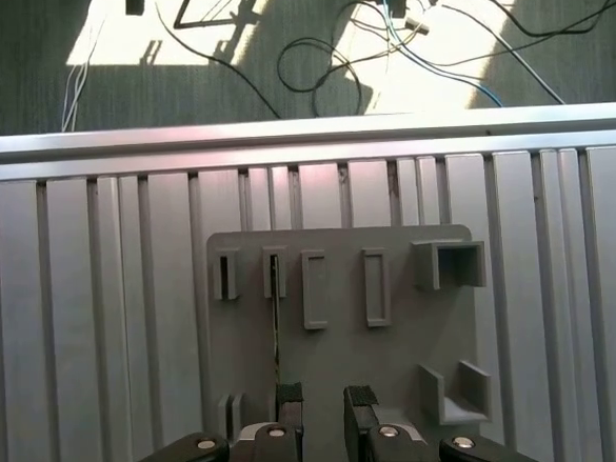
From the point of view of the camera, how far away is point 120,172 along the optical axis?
1.072 feet

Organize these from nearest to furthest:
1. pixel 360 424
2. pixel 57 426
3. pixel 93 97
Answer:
pixel 360 424
pixel 57 426
pixel 93 97

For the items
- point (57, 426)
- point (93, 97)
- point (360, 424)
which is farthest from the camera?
point (93, 97)

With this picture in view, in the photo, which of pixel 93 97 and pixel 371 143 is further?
pixel 93 97

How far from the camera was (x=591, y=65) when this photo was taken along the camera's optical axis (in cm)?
125.7

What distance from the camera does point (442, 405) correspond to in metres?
0.284

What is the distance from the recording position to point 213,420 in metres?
0.316

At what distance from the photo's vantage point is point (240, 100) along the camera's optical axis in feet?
3.883

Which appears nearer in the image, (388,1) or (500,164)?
(500,164)

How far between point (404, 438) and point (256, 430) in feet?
0.132

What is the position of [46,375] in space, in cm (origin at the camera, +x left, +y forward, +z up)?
(20.3, 31.3, -11.2)

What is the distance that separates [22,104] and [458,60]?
4.104 ft

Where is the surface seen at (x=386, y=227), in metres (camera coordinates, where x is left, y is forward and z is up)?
(-0.062, 0.328, 0.002)

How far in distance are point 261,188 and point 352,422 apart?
0.229 meters

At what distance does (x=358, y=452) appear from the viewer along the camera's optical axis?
116 mm

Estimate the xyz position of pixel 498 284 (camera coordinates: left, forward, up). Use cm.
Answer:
(-15.4, 33.8, -4.3)

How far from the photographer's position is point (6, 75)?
1.155 meters

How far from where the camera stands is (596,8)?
1.270m

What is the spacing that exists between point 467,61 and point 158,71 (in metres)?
0.888

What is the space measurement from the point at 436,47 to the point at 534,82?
1.007 ft

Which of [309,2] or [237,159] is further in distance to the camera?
[309,2]

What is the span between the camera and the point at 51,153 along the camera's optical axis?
1.066 feet

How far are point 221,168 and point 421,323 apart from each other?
19.9 centimetres
